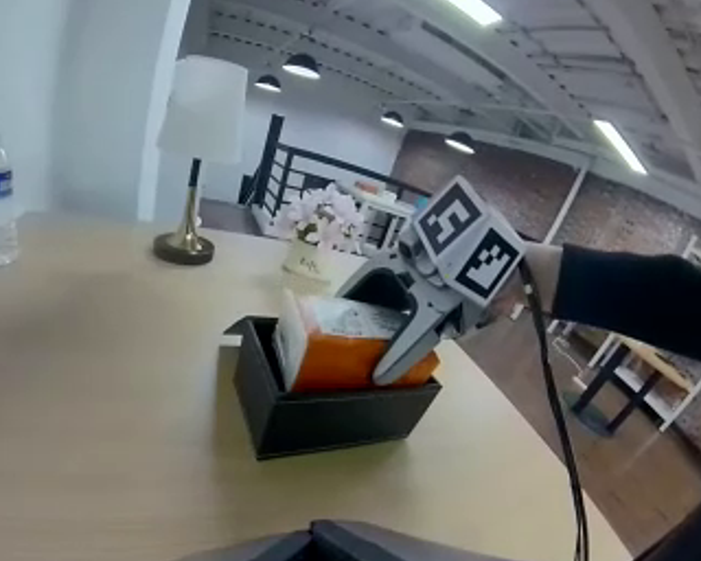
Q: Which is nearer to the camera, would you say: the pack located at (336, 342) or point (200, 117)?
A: the pack located at (336, 342)
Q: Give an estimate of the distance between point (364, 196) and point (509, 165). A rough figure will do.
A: 4173 mm
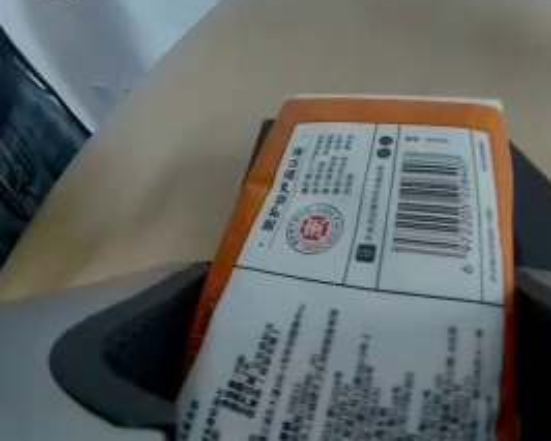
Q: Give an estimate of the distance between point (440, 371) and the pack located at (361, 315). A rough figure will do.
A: 24 mm
